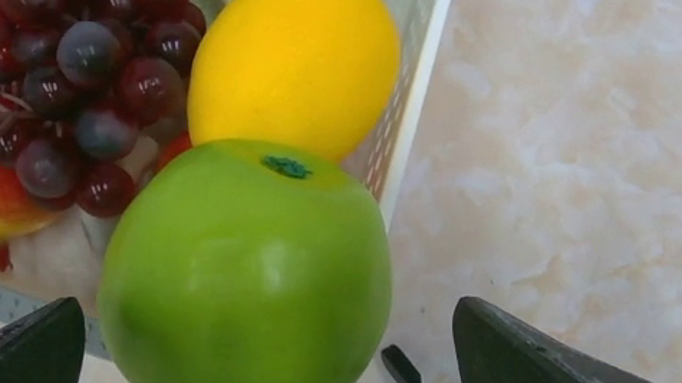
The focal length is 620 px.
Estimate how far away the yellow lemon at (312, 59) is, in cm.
20.0
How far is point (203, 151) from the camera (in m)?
0.16
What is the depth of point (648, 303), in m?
0.29
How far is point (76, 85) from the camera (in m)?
0.20
